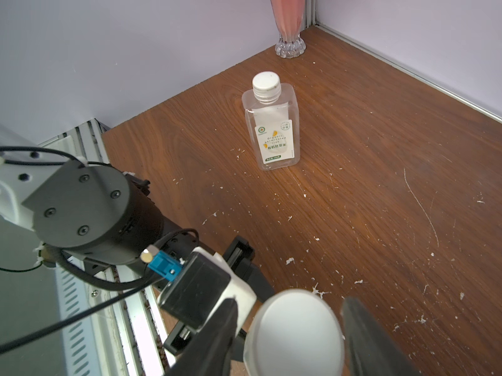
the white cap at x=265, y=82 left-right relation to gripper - left
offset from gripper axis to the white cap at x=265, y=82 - 0.025m to the left; 0.081m up
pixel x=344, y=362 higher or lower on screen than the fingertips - lower
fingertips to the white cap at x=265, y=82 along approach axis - 0.266m
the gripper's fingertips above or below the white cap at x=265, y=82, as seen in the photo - below
